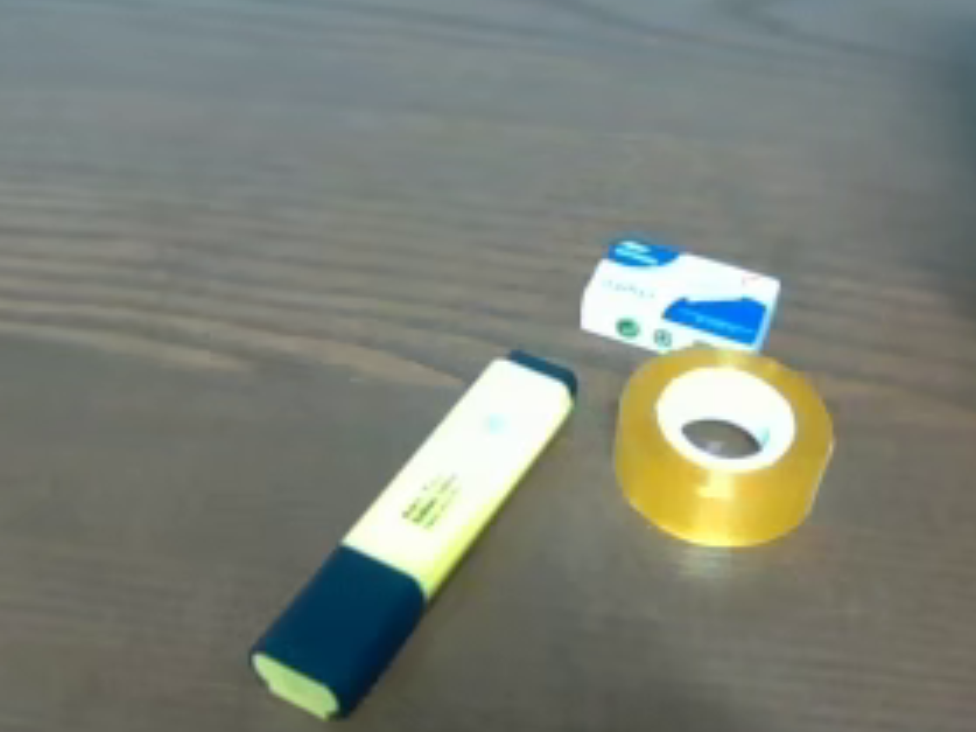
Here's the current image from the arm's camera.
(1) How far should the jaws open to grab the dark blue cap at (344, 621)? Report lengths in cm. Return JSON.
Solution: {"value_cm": 2.4}
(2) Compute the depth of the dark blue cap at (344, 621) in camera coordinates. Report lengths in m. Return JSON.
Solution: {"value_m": 0.248}
